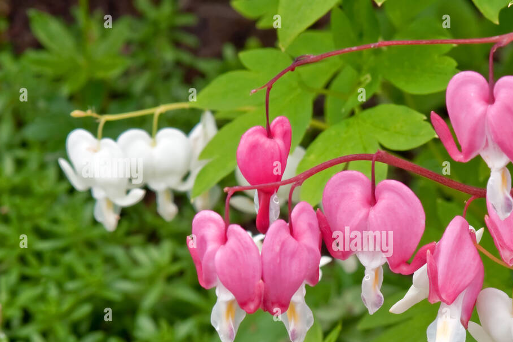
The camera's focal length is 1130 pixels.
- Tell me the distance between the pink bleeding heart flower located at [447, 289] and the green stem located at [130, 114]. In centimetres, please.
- 14.4 cm
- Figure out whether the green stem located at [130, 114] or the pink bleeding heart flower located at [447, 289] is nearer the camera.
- the pink bleeding heart flower
